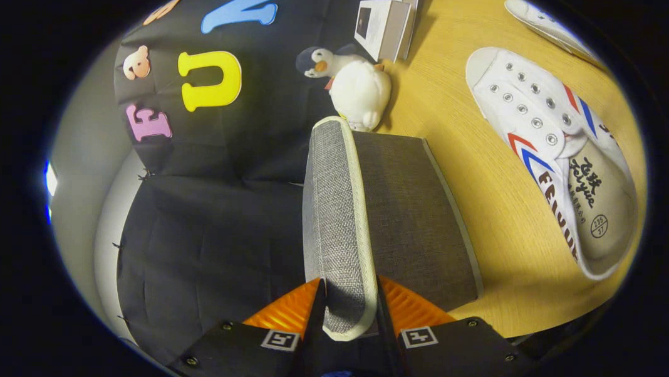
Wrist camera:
1. distance camera the plush penguin at pixel (352, 83)
(Unit: cm) Answer in a sentence.
That's 38.2 cm.
2. How far is the black cloth wall at pixel (211, 215) from where the picture was taken? (Unit: cm) Tell me briefly.
Approximately 94.5 cm.
3. Does the wooden table at pixel (443, 108) lie beyond 10 cm of the camera?
yes
4. Is the spot at (481, 302) more in the foreground than the spot at (330, 66)?
yes
5. Please identify which of the spot at (420, 326) and the spot at (232, 133) is nearest the camera. Answer in a sentence.
It's the spot at (420, 326).
6. Estimate depth: the spot at (248, 130). (Unit: cm) Tell me briefly.
About 88.0 cm from the camera.
7. How much distance separates the camera from the spot at (441, 143)? (Unit: cm) Answer in a sentence.
It's 27.2 cm away.
